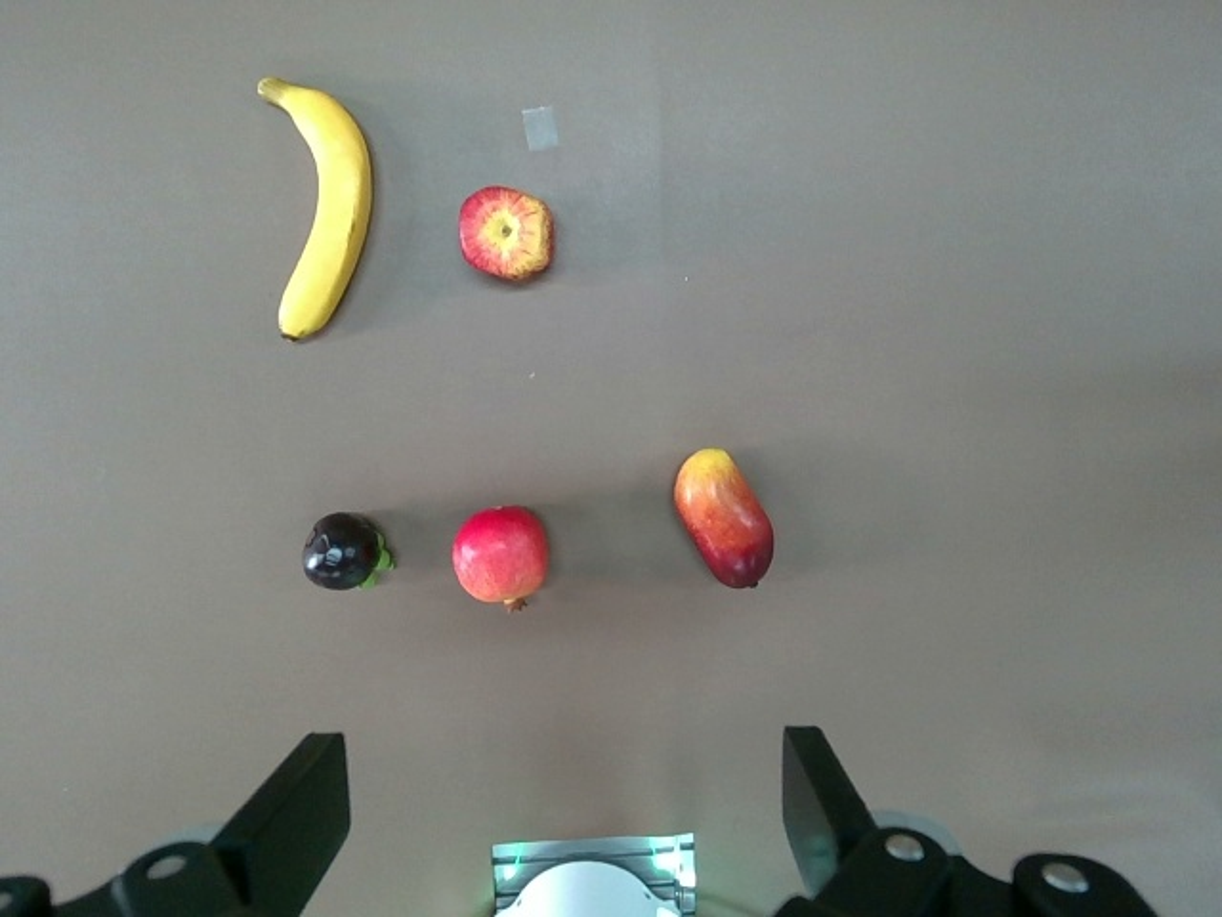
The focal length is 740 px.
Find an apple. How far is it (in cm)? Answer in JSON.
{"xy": [508, 234], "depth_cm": 53.1}
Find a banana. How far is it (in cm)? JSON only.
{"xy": [331, 211], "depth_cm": 55.0}
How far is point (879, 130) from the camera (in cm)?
57.3
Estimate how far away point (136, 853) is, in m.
0.70
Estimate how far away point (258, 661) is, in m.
0.66
